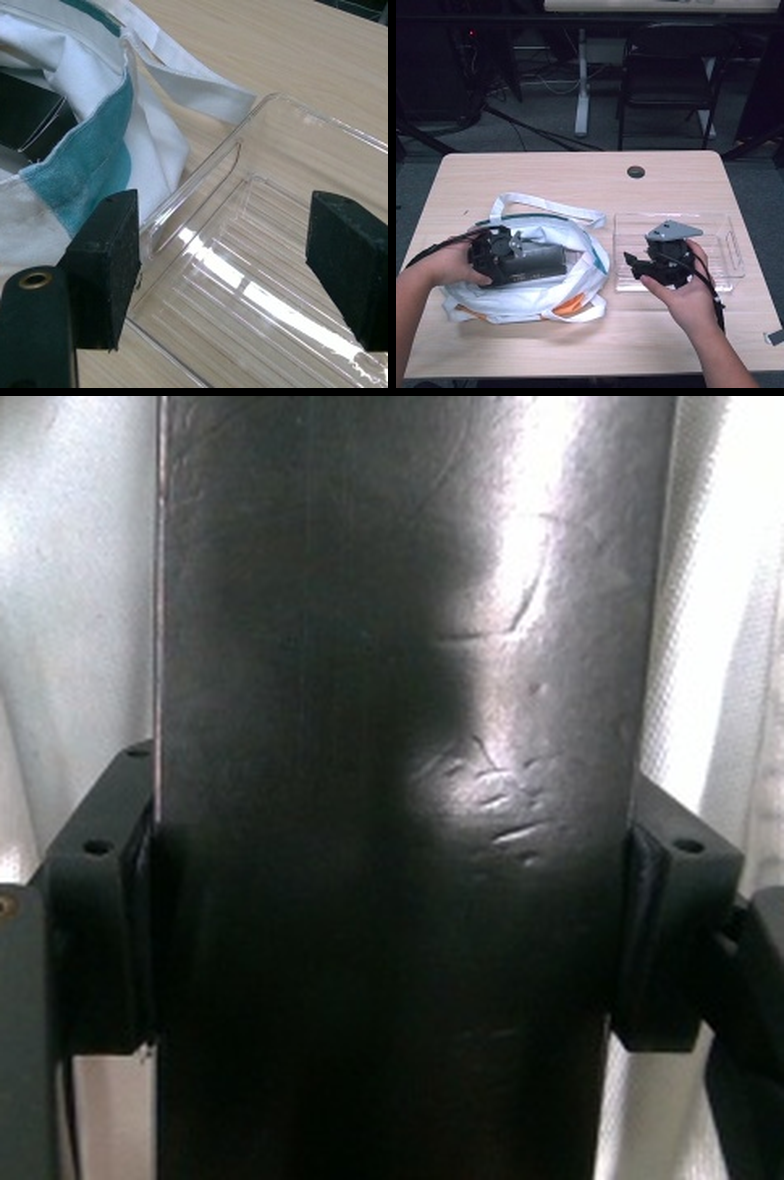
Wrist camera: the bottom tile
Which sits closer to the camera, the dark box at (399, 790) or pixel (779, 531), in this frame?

the dark box at (399, 790)

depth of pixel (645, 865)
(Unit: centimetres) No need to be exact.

8 cm

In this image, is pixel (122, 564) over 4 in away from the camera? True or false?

true

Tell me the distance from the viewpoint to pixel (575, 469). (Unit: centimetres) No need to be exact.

7 cm

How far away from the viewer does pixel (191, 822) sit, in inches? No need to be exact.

3 in

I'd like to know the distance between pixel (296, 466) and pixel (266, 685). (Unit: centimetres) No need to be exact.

2 cm

